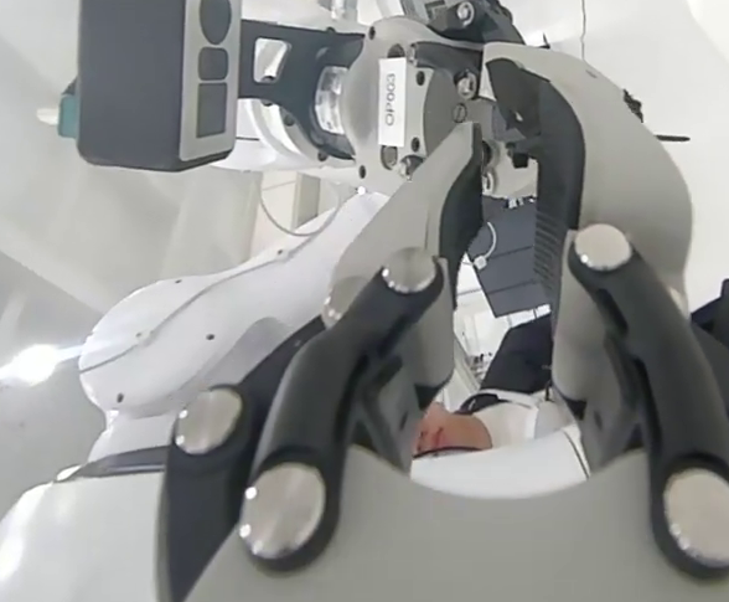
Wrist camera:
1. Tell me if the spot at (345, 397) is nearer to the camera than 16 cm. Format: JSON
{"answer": true}
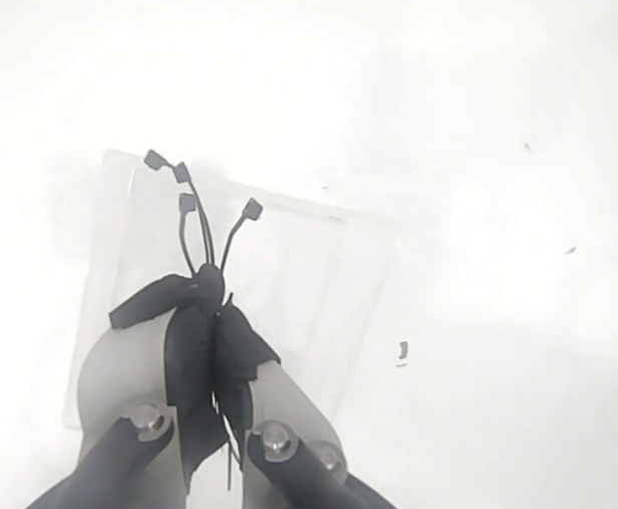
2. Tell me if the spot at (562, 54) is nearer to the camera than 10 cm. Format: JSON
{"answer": false}
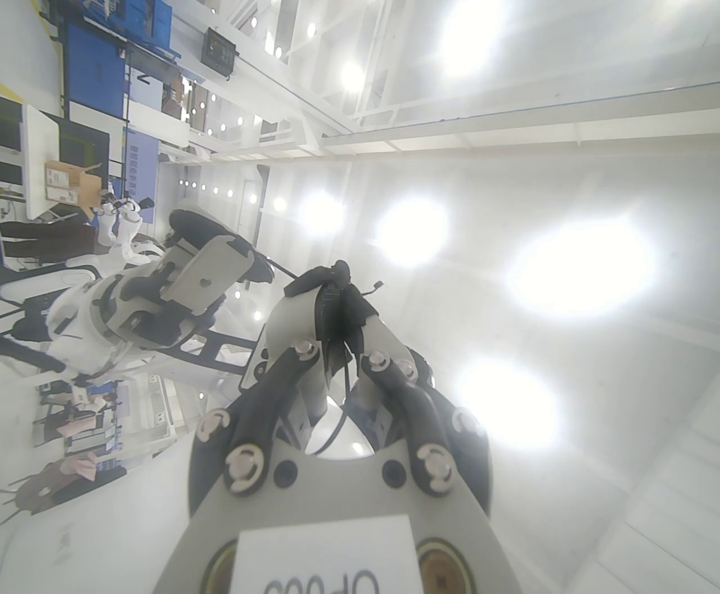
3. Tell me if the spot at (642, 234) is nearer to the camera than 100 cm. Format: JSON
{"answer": false}
